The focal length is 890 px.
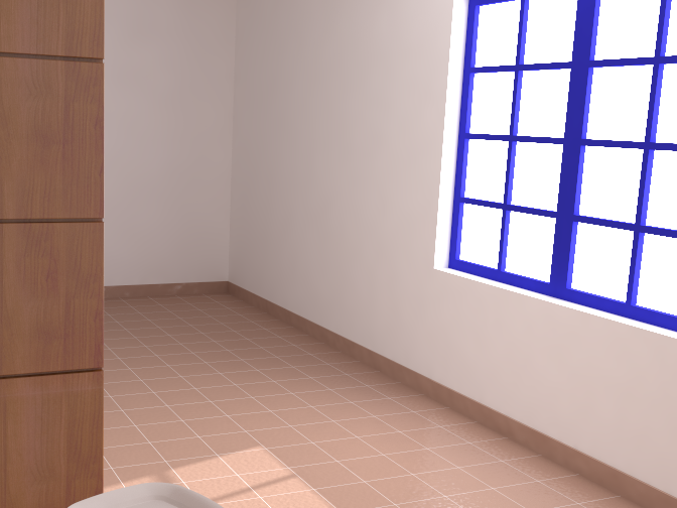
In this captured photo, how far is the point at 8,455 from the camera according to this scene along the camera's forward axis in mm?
2247

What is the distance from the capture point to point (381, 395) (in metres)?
4.93

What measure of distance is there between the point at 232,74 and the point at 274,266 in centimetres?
172

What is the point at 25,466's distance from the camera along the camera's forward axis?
227 centimetres

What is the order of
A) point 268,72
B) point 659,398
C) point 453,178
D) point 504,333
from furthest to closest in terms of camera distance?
point 268,72 > point 453,178 > point 504,333 > point 659,398

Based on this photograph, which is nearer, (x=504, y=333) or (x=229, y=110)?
(x=504, y=333)

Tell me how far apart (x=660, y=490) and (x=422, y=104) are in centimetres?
238

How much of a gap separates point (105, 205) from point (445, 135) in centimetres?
326

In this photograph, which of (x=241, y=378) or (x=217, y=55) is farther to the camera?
(x=217, y=55)

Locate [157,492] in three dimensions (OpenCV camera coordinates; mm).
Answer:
(-297, 391, 1436)

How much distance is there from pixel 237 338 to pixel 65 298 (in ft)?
12.5

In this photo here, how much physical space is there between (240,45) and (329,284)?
2.37 metres

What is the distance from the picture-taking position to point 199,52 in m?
7.18

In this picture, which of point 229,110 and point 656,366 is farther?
point 229,110

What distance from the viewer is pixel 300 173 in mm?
6321

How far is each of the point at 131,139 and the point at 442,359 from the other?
3415 mm

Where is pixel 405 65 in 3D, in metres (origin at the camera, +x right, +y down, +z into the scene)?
(0.37, -1.06, 5.12)

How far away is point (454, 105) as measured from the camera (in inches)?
190

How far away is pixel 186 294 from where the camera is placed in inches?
292

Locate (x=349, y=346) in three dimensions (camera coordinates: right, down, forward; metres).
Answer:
(0.07, 0.59, 5.74)

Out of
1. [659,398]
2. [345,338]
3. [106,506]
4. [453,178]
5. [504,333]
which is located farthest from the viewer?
[345,338]

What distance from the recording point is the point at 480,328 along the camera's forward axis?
15.0 ft

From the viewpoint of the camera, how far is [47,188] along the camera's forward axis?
2.20m
